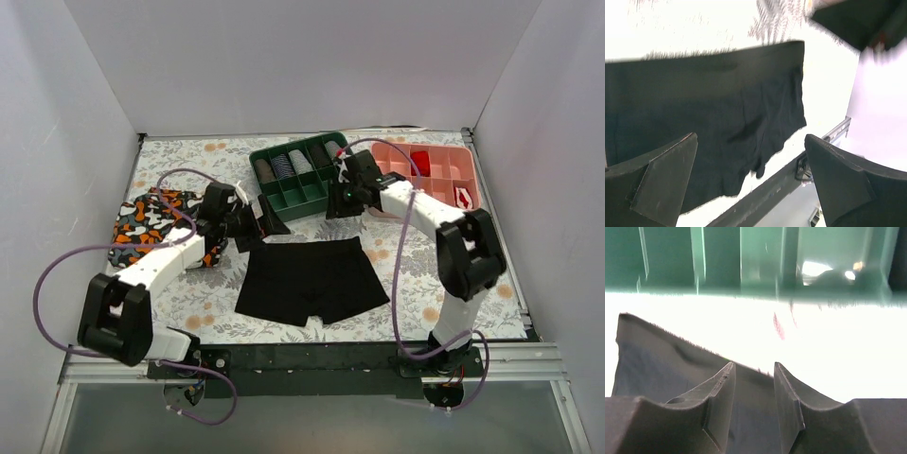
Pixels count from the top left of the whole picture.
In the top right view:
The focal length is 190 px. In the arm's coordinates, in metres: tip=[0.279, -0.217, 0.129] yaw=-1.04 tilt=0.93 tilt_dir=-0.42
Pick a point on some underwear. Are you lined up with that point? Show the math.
Underwear: pixel (709, 109)
Going straight down, the gripper lands at: (683, 106)
Gap right in the image: about 0.035 m
Gap up in the image: about -0.014 m
Image right, in the arm's axes = (cos(yaw), sin(yaw)) = (cos(-1.04), sin(-1.04)) = (0.506, -0.862)
Image up, in the arm's axes = (-sin(yaw), cos(yaw)) = (0.862, 0.506)
Move = gap right * image right + gap up * image up = 0.035 * (0.506, -0.862) + (-0.014) * (0.862, 0.506) = (0.006, -0.037) m
Goal = tip + move = (0.279, -0.217) + (0.006, -0.037) = (0.285, -0.254) m
Distance to move = sqrt(0.006^2 + (-0.037)^2) = 0.037 m
Lined up (within 0.02 m)? 0.037 >= 0.02, so no
